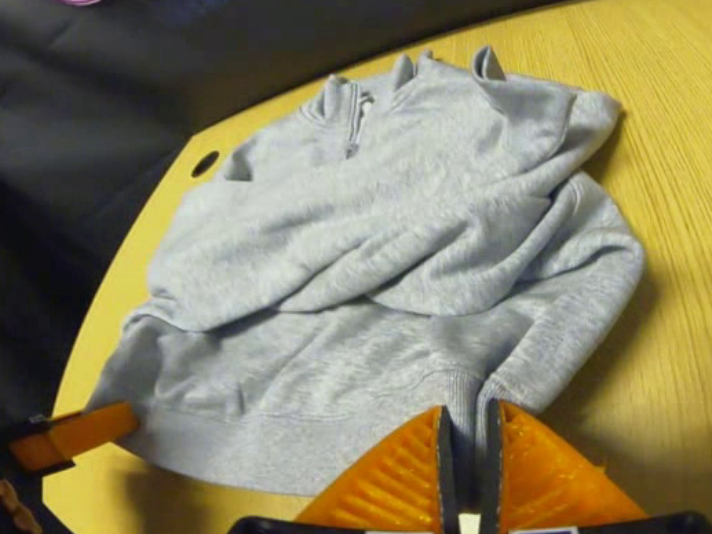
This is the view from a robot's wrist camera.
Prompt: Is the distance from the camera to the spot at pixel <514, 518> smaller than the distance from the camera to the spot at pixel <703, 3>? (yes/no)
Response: yes

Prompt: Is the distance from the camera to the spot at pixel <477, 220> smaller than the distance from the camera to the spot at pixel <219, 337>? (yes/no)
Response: yes

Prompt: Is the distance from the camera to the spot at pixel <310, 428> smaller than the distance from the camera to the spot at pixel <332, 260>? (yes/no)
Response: yes

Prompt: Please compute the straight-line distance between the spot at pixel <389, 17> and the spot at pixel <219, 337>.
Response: 46.6 centimetres

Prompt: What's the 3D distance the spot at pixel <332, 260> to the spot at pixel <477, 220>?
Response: 9.8 centimetres

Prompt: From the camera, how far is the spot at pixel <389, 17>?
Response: 48.1 centimetres

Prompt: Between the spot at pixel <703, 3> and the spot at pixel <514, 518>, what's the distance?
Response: 55.8 centimetres

